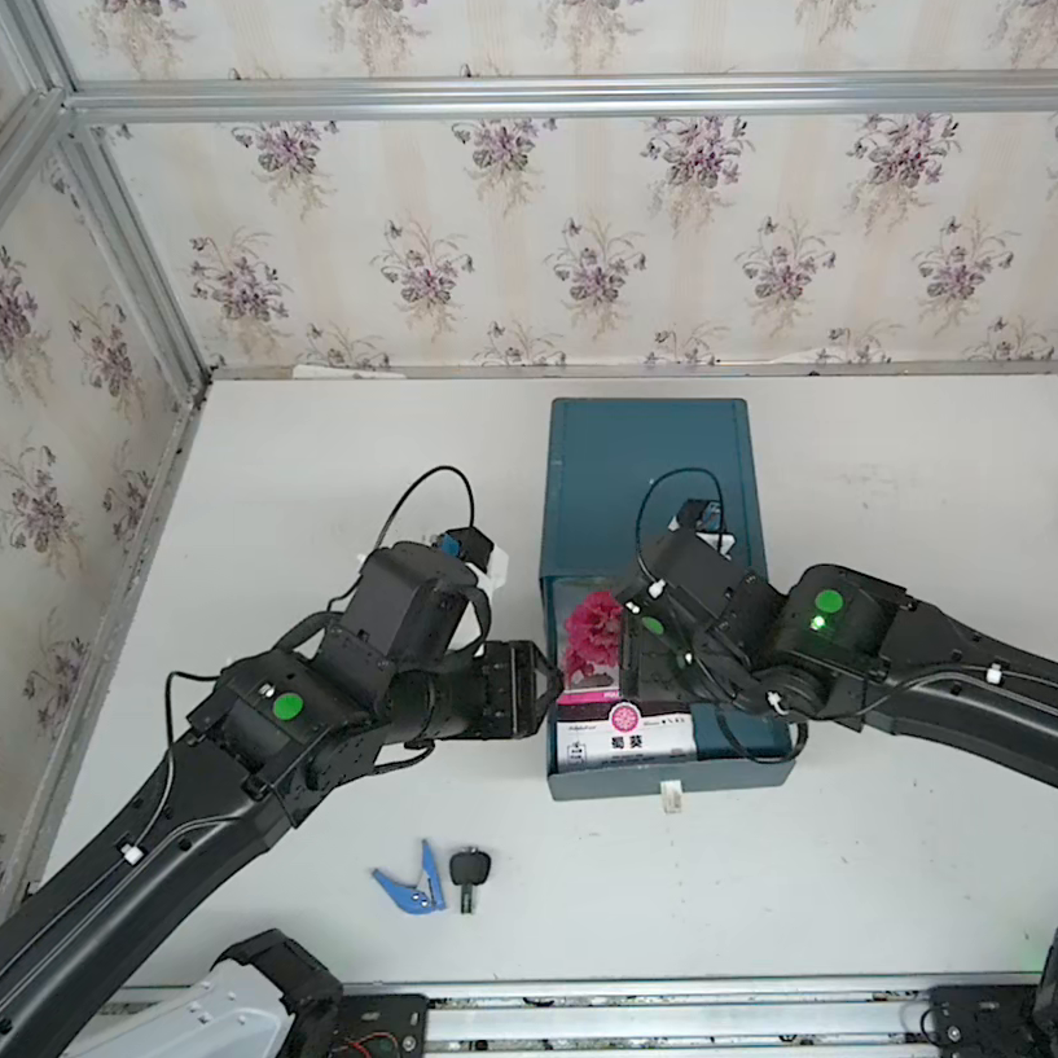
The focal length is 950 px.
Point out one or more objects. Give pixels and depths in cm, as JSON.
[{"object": "blue plastic clip", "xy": [426, 896], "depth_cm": 80.1}]
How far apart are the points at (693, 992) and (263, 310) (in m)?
0.901
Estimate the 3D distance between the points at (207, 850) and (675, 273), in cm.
86.5
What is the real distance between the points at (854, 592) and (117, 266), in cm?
94.4
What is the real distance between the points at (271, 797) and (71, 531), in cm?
67.2
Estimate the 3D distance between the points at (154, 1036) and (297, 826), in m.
0.171
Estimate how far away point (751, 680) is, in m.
0.536
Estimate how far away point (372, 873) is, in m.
0.820
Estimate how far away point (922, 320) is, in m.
1.232
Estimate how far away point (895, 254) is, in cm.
114.8
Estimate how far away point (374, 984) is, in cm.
77.9
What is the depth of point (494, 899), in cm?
82.0
